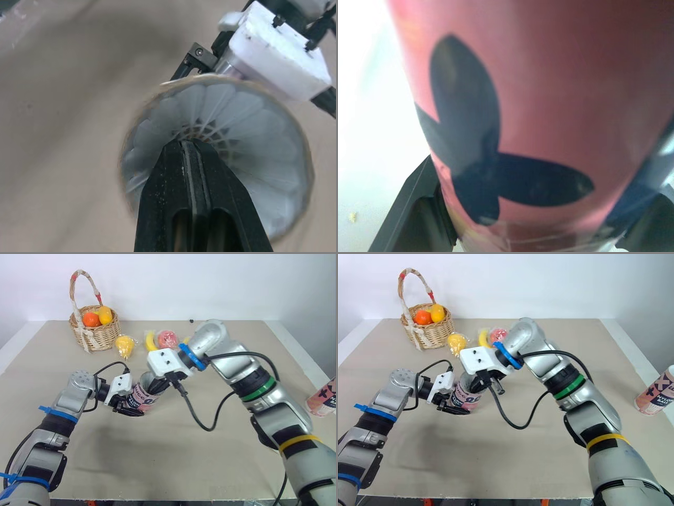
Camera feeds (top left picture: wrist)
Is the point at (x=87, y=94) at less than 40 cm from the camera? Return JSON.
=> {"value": true}
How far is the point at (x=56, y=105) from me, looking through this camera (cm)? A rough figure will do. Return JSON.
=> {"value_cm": 20}
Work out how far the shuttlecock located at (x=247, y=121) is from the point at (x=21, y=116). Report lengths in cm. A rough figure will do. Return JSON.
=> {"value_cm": 20}
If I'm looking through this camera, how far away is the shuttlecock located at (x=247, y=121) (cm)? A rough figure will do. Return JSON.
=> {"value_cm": 9}
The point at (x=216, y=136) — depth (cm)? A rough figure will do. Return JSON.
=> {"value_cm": 10}
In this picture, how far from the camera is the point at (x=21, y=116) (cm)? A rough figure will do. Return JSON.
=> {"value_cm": 19}
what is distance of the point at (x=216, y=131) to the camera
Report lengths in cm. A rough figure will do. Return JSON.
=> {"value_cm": 10}
